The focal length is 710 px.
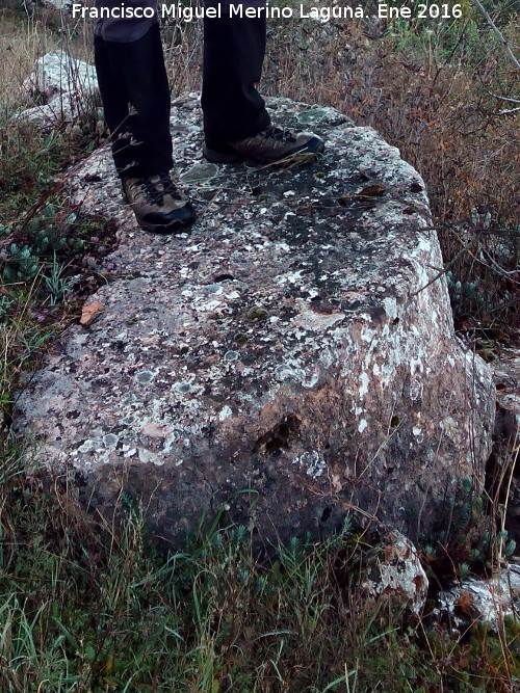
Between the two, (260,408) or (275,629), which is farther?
(260,408)

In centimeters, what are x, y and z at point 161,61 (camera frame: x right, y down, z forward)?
(-37, -108, 269)

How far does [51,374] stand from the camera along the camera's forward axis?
2.25 meters

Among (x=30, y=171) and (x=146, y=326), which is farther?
(x=30, y=171)

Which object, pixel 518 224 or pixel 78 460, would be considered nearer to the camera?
pixel 78 460

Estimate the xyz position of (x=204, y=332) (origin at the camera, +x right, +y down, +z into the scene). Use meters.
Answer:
(-0.18, -0.04, 2.33)

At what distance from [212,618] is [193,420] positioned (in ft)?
1.93

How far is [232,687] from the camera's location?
5.21 ft

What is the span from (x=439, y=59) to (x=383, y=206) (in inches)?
124

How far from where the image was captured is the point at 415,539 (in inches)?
88.0

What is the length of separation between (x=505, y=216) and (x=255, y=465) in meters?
2.26

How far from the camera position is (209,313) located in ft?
7.88

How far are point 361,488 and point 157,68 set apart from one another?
5.65 feet

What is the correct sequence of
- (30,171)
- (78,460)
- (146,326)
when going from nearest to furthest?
(78,460), (146,326), (30,171)

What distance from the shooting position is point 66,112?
12.8 feet

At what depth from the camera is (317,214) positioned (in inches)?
110

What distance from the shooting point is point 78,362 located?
7.50 feet

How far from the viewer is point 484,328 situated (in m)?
3.08

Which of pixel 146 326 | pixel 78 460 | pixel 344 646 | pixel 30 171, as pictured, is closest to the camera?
pixel 344 646

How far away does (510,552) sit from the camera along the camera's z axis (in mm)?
2172

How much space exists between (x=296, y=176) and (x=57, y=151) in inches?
50.8

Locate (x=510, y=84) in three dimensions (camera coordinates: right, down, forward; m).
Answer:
(1.75, -1.84, 4.99)

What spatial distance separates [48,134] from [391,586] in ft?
9.38
